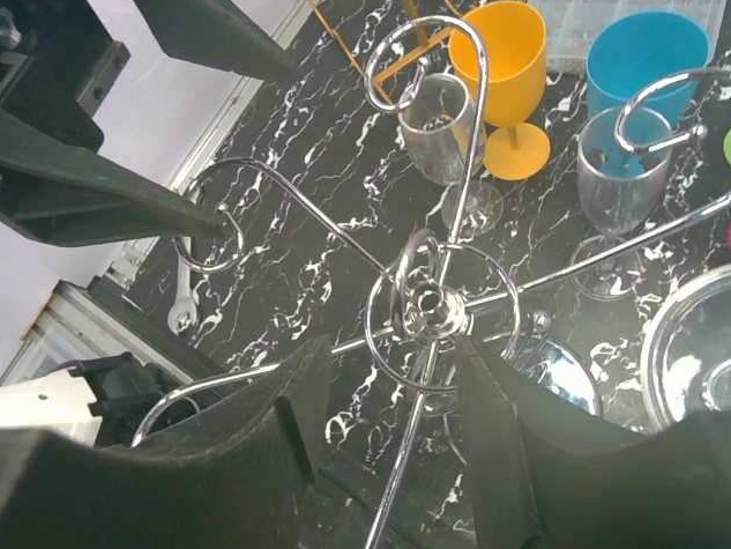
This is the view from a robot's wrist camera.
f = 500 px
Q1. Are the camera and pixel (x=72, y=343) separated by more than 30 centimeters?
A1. Yes

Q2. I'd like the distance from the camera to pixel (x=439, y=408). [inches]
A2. 19.1 inches or so.

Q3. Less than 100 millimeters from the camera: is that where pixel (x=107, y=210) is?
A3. No

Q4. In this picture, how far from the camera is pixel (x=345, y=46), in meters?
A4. Roughly 0.708 meters.

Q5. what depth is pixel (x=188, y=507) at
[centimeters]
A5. 6.2 centimeters from the camera.

